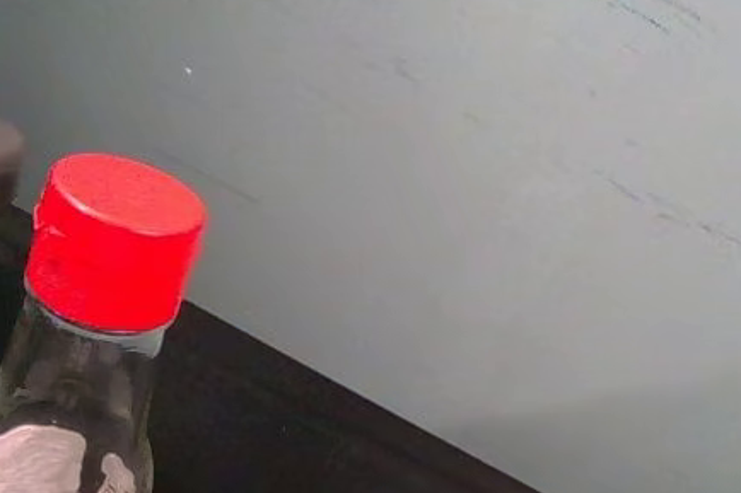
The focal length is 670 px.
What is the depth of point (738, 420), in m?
0.670
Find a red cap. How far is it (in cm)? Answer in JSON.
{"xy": [120, 226], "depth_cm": 11.9}
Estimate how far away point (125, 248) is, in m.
0.121
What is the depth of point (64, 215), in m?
0.119
